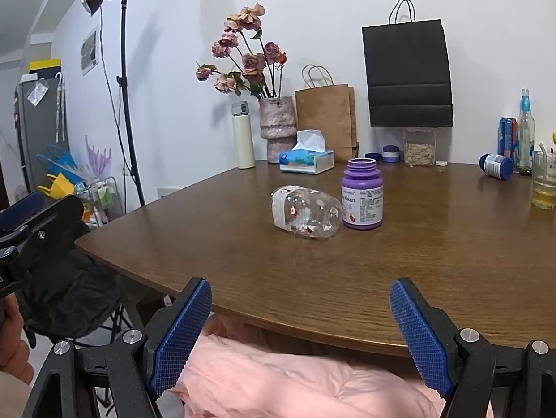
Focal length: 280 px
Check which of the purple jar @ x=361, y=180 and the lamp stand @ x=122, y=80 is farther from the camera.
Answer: the lamp stand
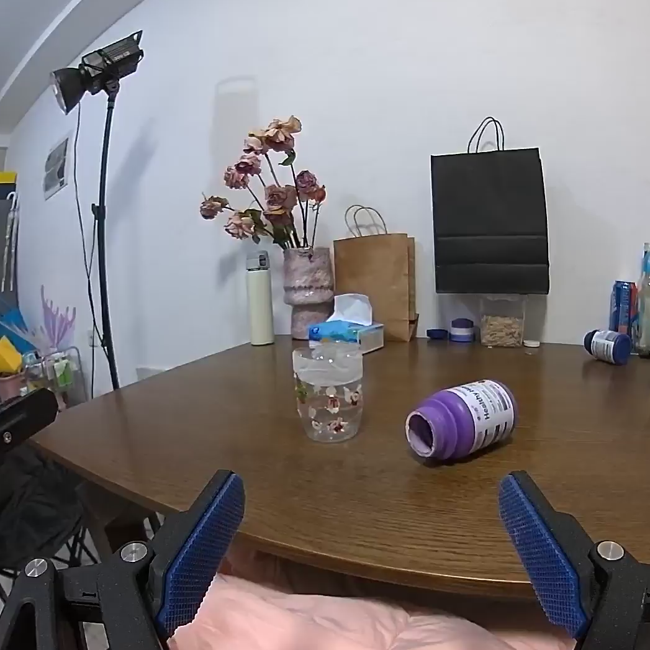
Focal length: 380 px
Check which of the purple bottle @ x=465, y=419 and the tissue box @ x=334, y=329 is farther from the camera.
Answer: the tissue box
